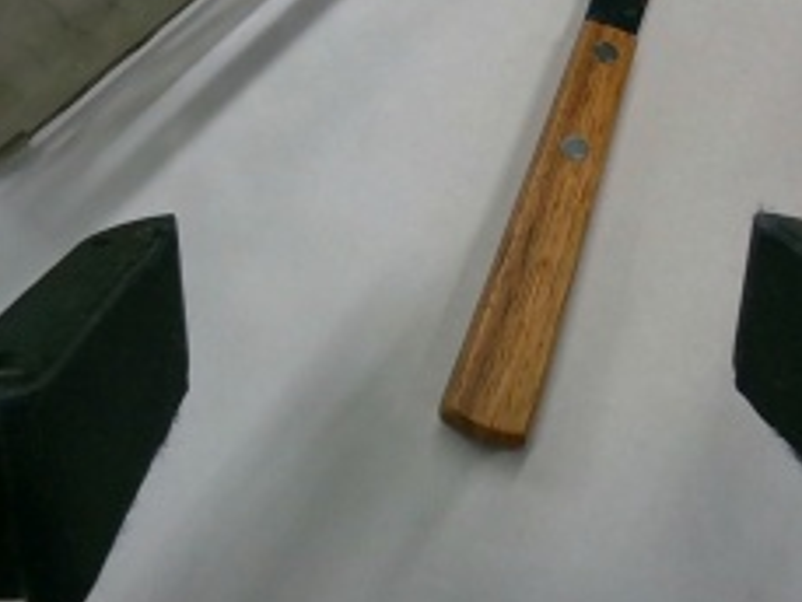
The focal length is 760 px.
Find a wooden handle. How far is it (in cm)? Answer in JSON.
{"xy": [492, 393], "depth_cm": 13.2}
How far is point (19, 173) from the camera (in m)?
0.156
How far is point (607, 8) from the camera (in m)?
0.182
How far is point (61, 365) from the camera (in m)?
0.066
